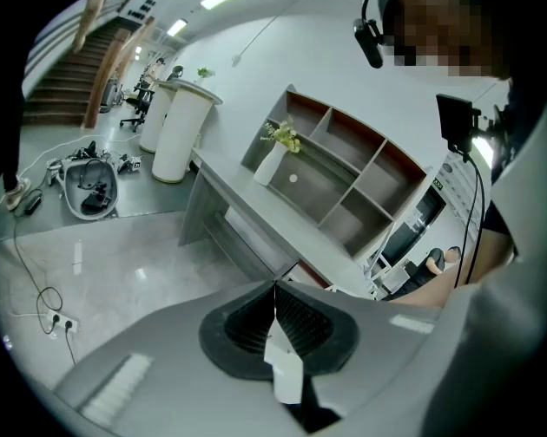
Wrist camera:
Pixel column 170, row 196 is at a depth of 0.796 m.
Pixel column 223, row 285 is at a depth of 0.844 m.
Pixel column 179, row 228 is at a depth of 0.852 m.
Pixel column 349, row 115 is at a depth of 0.470 m.
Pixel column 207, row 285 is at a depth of 0.776 m.
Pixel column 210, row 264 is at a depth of 0.917 m.
